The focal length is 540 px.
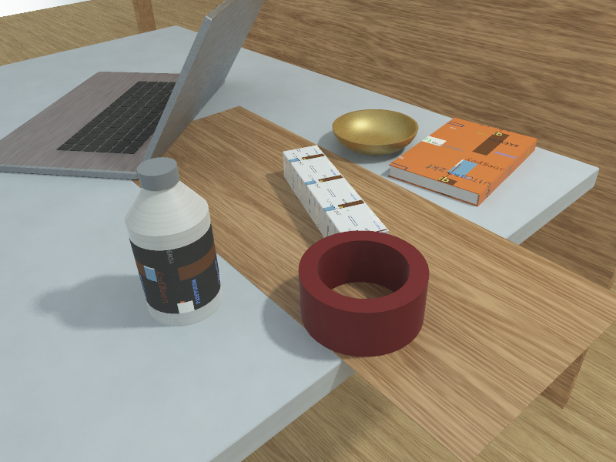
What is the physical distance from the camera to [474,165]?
2.122 feet

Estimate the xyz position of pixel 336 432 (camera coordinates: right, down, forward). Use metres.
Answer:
(0.059, 0.413, 1.111)

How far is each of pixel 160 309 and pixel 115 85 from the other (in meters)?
0.605

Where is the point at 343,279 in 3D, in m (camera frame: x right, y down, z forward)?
(0.032, 0.044, 0.499)

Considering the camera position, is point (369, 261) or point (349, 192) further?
point (349, 192)

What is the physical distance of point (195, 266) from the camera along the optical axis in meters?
0.438

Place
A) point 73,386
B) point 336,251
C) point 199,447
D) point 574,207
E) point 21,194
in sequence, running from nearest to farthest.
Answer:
point 199,447, point 73,386, point 336,251, point 21,194, point 574,207

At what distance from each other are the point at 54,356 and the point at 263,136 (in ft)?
1.406

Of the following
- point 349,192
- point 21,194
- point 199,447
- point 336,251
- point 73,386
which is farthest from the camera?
point 21,194

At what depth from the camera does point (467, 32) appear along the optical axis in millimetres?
947

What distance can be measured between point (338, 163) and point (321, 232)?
0.157 meters

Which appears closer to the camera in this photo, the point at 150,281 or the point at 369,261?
the point at 150,281

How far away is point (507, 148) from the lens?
0.681 meters

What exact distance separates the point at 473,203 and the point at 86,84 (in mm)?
695

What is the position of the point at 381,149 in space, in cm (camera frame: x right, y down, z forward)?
(9.2, -10.2, 67.7)

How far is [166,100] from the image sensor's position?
33.89 inches

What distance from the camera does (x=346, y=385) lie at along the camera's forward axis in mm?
1207

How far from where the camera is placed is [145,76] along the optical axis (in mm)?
961

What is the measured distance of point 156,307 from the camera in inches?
18.09

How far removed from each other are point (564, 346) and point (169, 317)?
1.065 ft

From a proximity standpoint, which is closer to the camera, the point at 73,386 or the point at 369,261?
the point at 73,386

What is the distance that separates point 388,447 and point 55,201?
787 millimetres

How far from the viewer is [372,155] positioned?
695 mm
